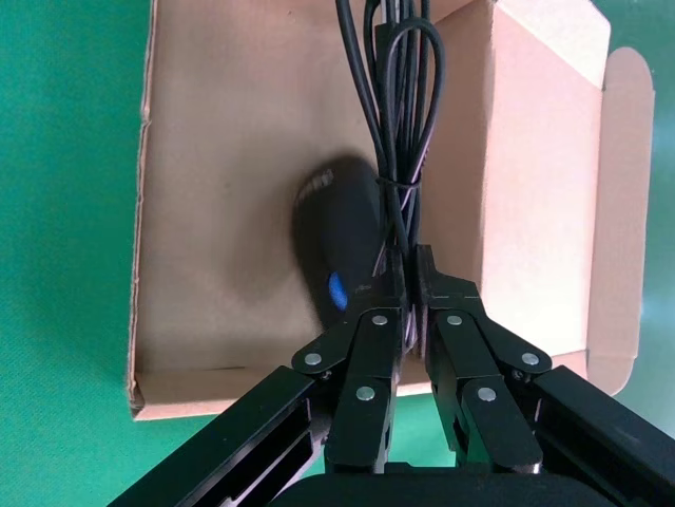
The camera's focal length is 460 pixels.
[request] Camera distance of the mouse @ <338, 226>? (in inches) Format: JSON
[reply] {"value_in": 10.7}
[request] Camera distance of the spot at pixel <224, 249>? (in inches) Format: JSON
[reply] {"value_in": 9.7}
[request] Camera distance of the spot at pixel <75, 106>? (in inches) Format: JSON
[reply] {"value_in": 8.6}
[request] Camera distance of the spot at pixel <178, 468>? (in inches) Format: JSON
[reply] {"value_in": 3.0}
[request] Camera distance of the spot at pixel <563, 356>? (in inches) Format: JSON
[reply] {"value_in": 13.6}
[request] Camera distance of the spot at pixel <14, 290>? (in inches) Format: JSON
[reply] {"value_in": 8.3}
